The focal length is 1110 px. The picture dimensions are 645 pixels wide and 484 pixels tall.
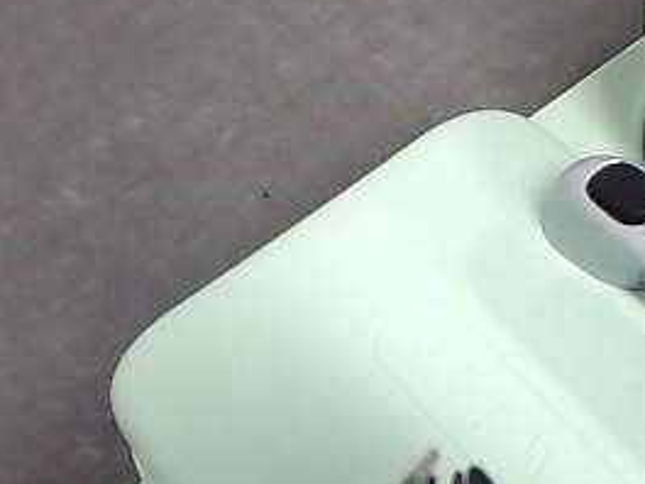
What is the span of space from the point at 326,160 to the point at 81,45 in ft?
0.50

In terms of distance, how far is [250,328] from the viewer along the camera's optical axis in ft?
1.11

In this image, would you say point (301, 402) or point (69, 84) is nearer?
point (301, 402)

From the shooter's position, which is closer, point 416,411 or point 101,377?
point 416,411

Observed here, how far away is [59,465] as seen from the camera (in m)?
0.43

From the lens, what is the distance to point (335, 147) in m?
0.49

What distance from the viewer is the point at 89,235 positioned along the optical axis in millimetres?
492

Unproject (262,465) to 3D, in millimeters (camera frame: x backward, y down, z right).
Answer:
(-312, 62, -16)

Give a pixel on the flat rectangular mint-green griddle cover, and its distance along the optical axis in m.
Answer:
(379, 460), 0.304 m

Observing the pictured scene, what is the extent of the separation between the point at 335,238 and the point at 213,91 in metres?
0.20

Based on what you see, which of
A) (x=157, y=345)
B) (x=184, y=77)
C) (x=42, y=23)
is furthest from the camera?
(x=42, y=23)

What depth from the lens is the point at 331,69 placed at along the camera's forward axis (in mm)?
522

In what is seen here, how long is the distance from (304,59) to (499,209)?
0.21 m

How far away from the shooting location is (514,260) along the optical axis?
1.091 feet

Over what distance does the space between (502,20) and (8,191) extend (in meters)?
0.24

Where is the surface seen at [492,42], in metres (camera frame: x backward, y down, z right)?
(-0.511, -0.093, 0.079)

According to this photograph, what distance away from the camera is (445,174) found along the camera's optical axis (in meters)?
0.36

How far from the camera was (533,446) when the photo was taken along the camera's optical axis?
0.973ft
